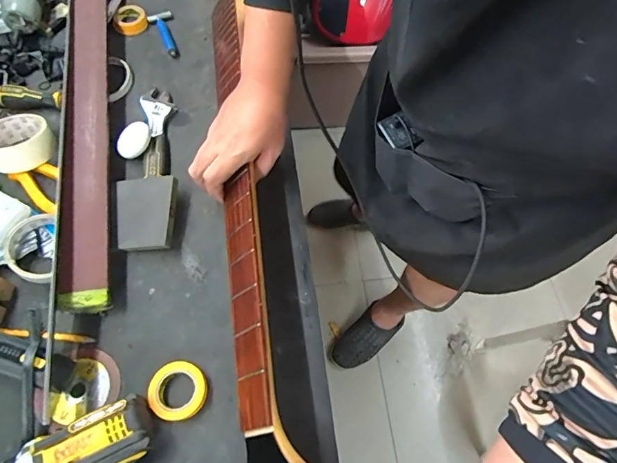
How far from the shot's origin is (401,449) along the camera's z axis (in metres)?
1.121

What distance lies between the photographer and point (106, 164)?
1.800 feet

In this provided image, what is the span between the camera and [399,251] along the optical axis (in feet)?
2.213

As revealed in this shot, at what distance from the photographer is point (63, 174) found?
0.514 m

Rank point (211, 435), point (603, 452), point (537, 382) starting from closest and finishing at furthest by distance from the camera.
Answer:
point (603, 452), point (537, 382), point (211, 435)

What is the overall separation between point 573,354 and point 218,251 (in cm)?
39.8

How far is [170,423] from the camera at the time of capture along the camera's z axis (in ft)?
1.443

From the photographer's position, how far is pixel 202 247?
541 mm

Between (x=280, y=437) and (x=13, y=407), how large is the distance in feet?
0.990

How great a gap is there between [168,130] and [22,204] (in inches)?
8.43

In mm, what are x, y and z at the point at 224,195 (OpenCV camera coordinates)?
(-108, -46, 526)

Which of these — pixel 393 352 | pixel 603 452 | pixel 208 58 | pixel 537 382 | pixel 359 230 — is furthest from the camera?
pixel 359 230

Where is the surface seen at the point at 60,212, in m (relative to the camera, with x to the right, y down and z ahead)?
(-0.295, -0.023, 0.489)

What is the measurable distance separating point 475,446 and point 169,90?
1.164 m

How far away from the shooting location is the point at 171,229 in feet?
1.707

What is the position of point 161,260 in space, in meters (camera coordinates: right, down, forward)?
(-0.190, 0.037, 0.529)

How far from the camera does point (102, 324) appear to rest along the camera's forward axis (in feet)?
1.607

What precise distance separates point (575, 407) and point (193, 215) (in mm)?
463

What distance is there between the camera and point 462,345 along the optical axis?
4.044 ft

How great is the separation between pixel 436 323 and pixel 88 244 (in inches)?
40.67

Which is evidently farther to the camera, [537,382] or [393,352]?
[393,352]

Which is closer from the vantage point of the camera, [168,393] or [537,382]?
[537,382]

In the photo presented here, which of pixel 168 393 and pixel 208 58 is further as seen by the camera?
pixel 208 58
